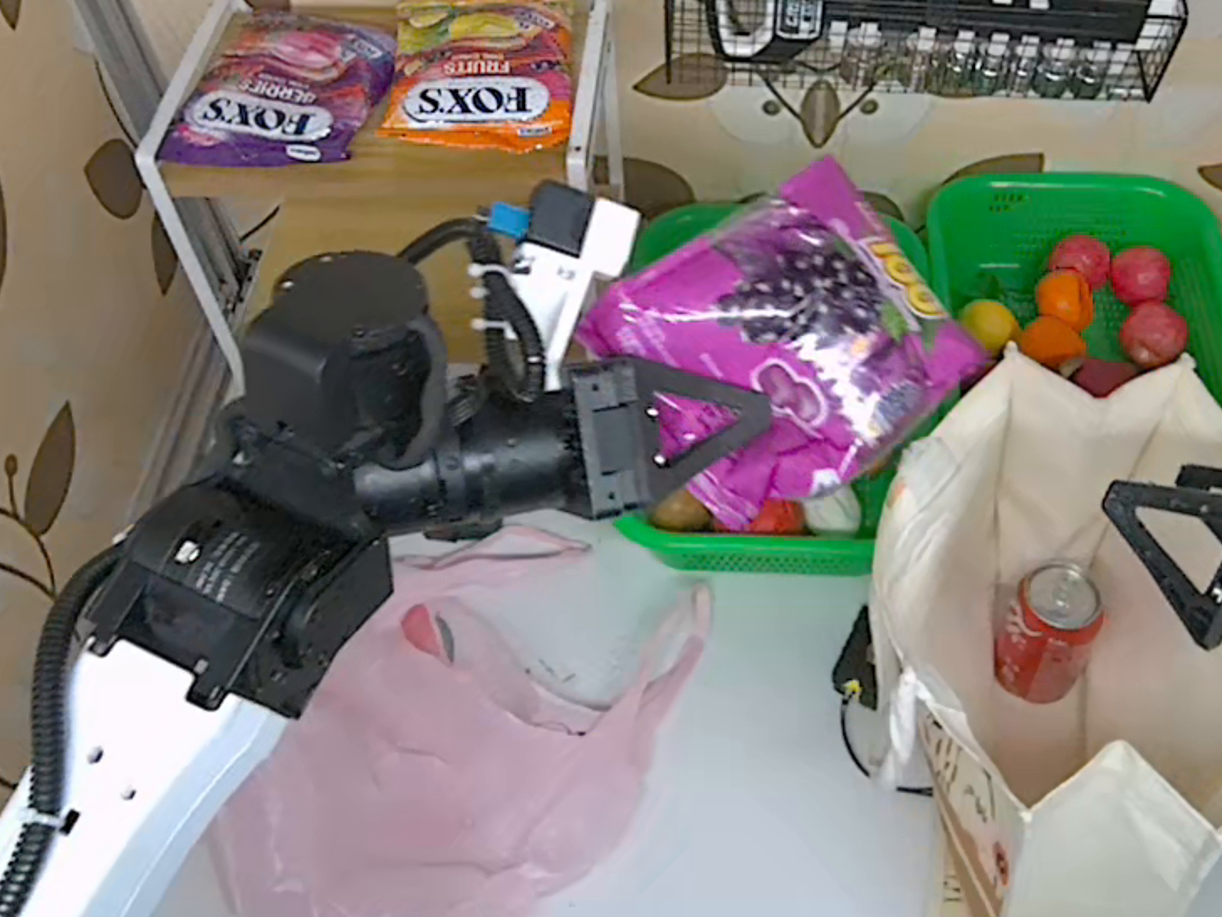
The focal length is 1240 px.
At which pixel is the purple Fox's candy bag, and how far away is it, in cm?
(264, 91), 84.4 cm
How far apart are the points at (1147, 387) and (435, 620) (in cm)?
55.4
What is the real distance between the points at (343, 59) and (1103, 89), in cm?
54.5
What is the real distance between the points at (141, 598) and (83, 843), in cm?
8.3
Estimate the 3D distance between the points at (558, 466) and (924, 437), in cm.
30.4
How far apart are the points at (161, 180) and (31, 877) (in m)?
0.533
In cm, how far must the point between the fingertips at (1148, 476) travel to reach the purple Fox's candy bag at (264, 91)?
62.9
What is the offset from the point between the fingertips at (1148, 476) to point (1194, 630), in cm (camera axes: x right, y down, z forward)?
-0.7, 5.8, -7.7
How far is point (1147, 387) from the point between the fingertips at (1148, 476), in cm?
19.5
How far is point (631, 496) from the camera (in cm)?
53.6
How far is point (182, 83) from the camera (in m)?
0.852
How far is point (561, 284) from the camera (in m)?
0.544
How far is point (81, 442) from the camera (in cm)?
100.8
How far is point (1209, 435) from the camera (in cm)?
76.1
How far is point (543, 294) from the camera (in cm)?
54.3
